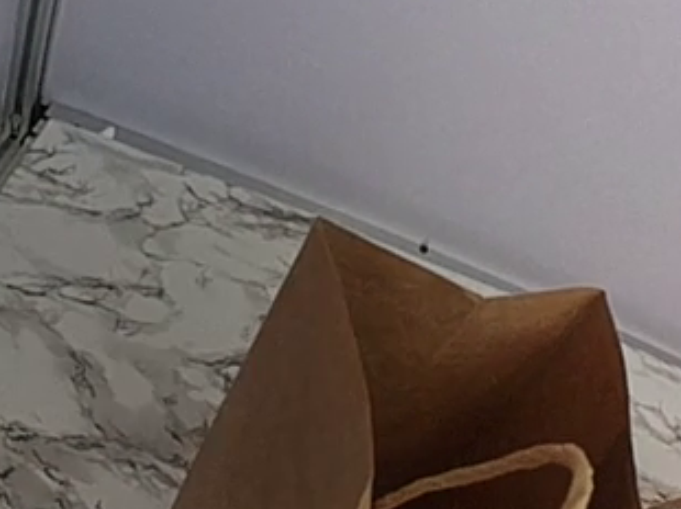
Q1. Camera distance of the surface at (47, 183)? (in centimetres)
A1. 61.3

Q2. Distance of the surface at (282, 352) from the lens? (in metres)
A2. 0.247

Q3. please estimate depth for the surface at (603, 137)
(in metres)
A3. 0.666

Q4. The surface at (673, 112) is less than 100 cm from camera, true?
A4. Yes.

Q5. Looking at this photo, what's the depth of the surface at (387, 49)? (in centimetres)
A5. 63.6

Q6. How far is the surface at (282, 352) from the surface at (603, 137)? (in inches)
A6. 20.4

